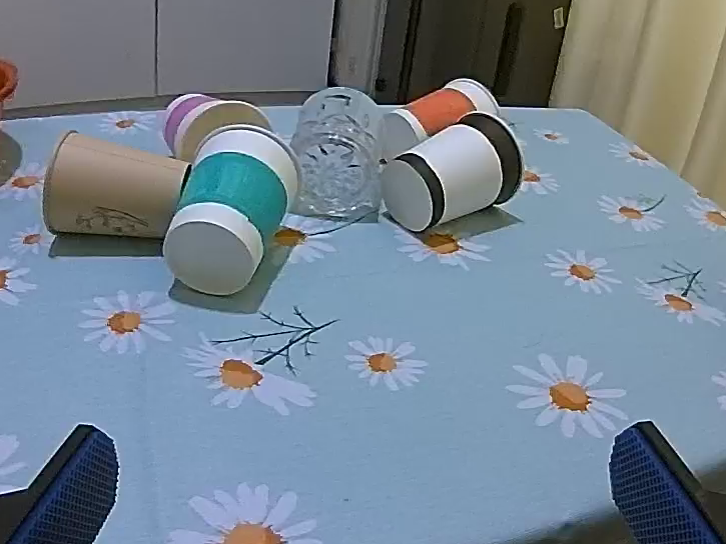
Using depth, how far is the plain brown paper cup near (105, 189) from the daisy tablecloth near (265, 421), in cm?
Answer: 18.1 centimetres
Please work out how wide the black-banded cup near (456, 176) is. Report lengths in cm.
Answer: 6.2 centimetres
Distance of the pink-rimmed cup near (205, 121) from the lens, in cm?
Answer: 41.5 centimetres
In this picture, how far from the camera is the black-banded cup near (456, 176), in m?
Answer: 0.425 metres
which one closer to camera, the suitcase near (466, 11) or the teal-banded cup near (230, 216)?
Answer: the teal-banded cup
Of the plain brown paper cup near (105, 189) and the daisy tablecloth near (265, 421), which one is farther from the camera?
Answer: the plain brown paper cup
